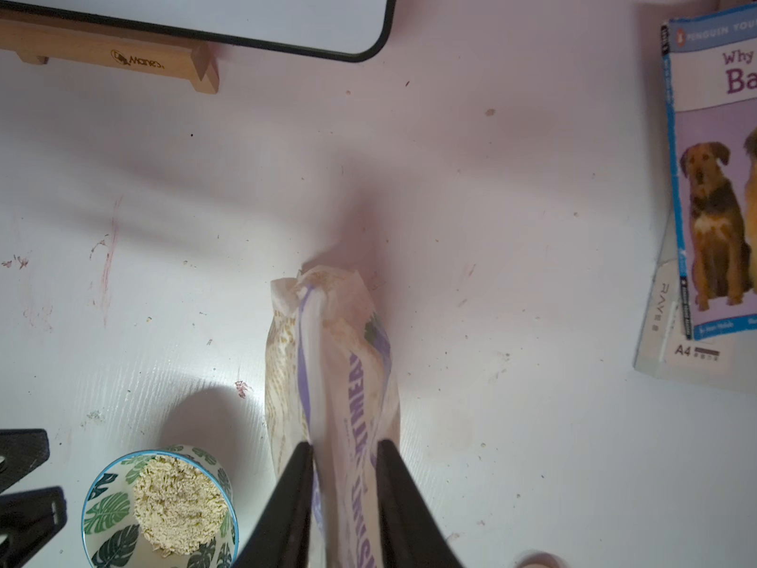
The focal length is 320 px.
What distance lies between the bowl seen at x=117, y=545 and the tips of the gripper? 29.2 cm
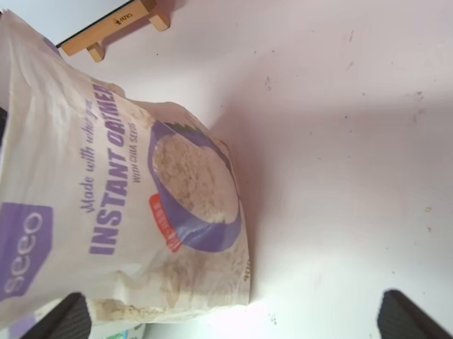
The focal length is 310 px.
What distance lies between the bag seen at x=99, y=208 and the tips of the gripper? 7.6 cm
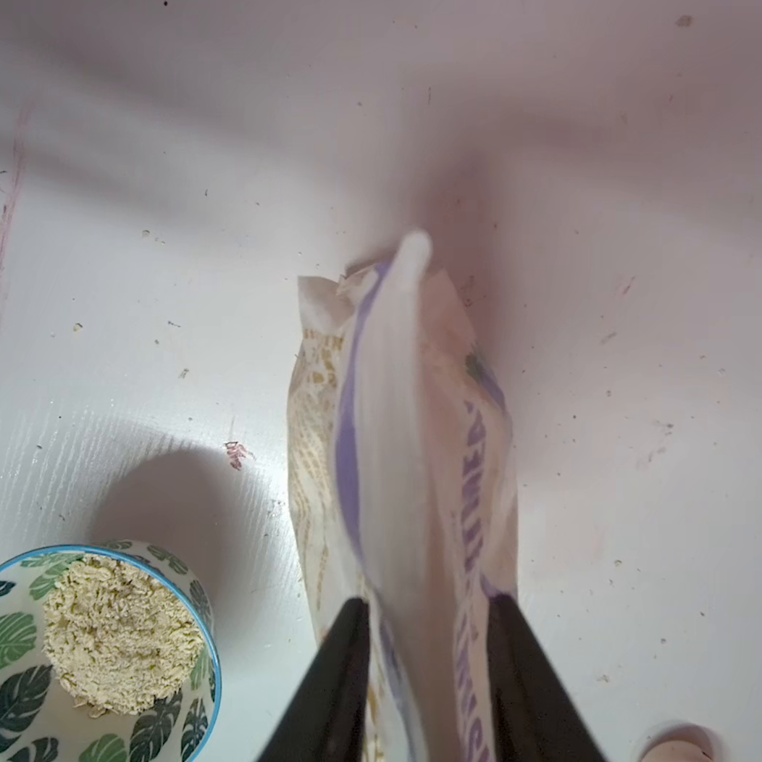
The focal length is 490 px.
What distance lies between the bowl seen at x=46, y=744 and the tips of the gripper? 26.9 cm
